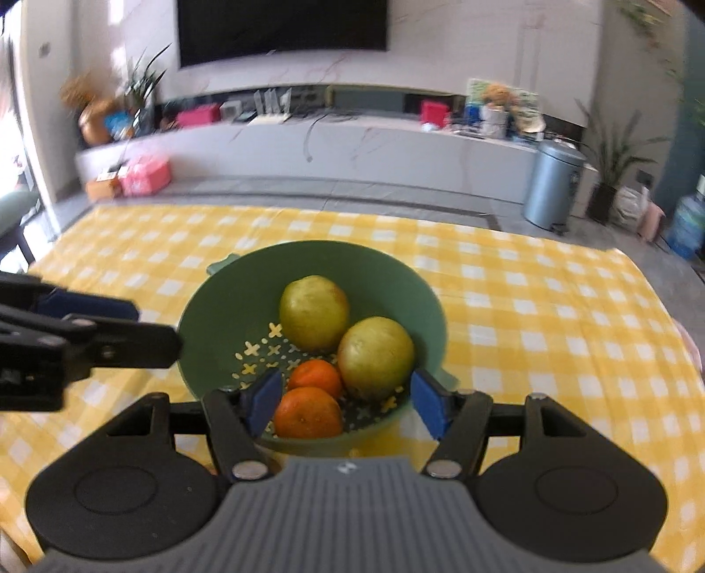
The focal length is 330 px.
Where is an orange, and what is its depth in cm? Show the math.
Location: (317, 373)
Opposite edges: (292, 371), (341, 382)
Apparent size = √((341 - 292)² + (382 - 371)²) = 50 px
Real size ≈ 3.8 cm
Distance = focal length × real size / apparent size = 330 × 3.8 / 50 = 25.1 cm
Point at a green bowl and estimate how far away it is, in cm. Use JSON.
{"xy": [231, 331], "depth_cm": 28.0}
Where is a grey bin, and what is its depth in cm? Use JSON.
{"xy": [559, 164], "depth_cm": 114.2}
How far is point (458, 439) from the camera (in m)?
0.069
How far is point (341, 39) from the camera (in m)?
1.269
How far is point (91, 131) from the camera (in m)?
1.521
